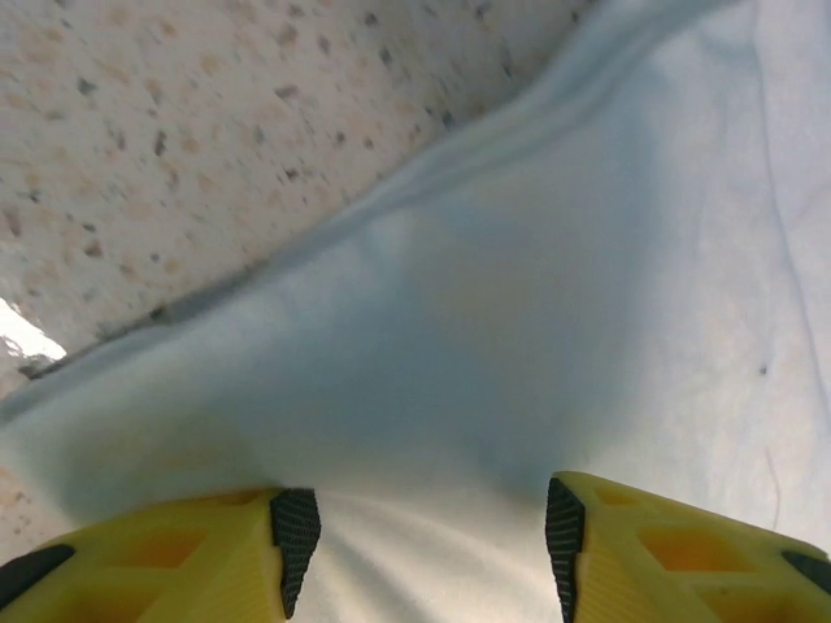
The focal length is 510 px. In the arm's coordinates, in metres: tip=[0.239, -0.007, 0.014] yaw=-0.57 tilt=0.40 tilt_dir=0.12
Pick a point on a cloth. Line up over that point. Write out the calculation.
Cloth: at (587, 286)
Where the gripper would land: (412, 479)
Gap right in the picture ≈ 0.036 m
Gap up in the picture ≈ 0.036 m
Picture right, in the arm's axes = (cos(yaw), sin(yaw)) = (cos(-0.57), sin(-0.57)) = (0.842, -0.540)
Picture up, in the arm's axes = (-sin(yaw), cos(yaw)) = (0.540, 0.842)
Move = gap right × picture right + gap up × picture up = 0.036 × (0.842, -0.540) + 0.036 × (0.540, 0.842) = (0.050, 0.011) m
Target = tip + move = (0.239, -0.007) + (0.050, 0.011) = (0.289, 0.004) m
Length of the move = √(0.050² + 0.011²) = 0.051 m
Lined up before the move (within 0.02 m)? 0.051 ≥ 0.02, so no
